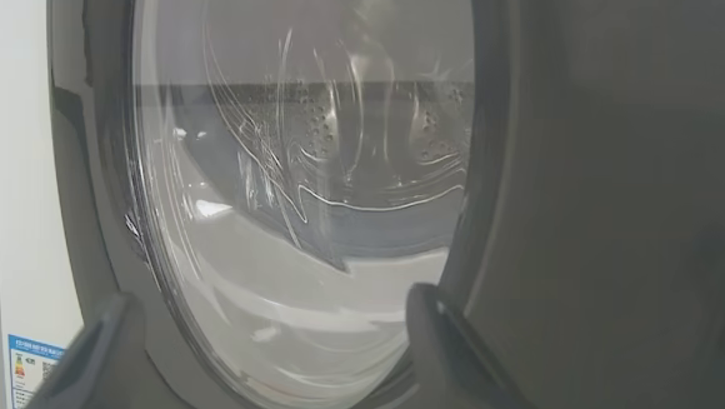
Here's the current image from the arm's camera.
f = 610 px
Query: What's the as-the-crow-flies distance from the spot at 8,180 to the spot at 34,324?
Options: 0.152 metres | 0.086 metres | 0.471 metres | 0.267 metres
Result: 0.152 metres
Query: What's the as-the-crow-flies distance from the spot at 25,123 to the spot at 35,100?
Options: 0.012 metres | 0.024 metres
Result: 0.024 metres
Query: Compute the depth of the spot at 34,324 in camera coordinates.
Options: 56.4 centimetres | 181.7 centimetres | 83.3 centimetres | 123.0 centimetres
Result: 56.4 centimetres
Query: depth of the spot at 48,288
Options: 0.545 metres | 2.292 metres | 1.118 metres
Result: 0.545 metres
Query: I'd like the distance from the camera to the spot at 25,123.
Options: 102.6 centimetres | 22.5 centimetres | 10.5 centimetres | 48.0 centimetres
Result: 48.0 centimetres
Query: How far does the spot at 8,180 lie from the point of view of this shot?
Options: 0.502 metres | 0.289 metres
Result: 0.502 metres
